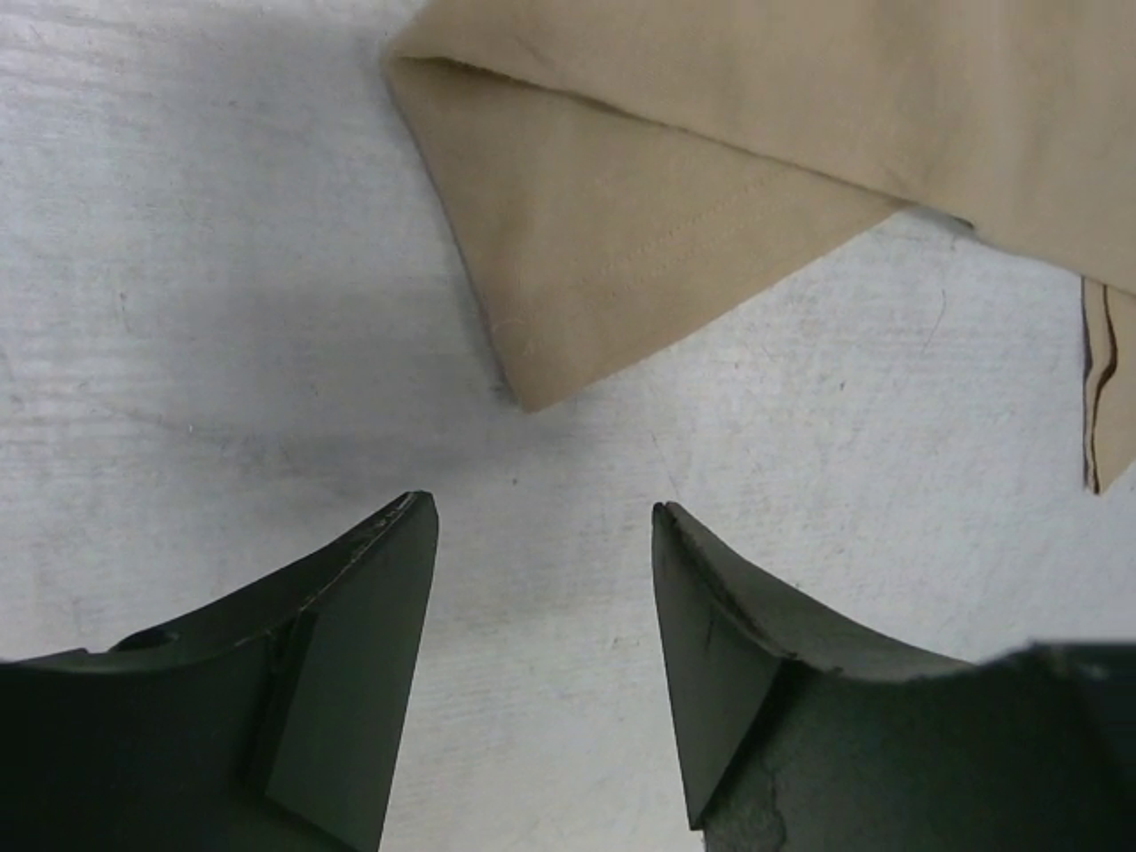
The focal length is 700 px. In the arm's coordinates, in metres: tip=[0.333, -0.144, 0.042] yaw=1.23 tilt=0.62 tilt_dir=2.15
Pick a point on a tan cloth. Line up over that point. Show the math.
Tan cloth: at (641, 160)
Going straight down, the gripper lands at: (496, 455)
Offset right in the picture ≈ 0.036 m
Offset up in the picture ≈ 0.069 m
Picture right, in the arm's axes = (cos(yaw), sin(yaw)) = (cos(1.23), sin(1.23)) = (0.334, 0.942)
Picture up, in the arm's axes = (-sin(yaw), cos(yaw)) = (-0.942, 0.334)
Move = offset right × picture right + offset up × picture up = 0.036 × (0.334, 0.942) + 0.069 × (-0.942, 0.334) = (-0.053, 0.057) m
Target = tip + move = (0.333, -0.144) + (-0.053, 0.057) = (0.280, -0.087) m
Distance to move = √((-0.053)² + 0.057²) = 0.078 m
Lined up before the move (within 0.02 m)? 0.078 ≥ 0.02, so no
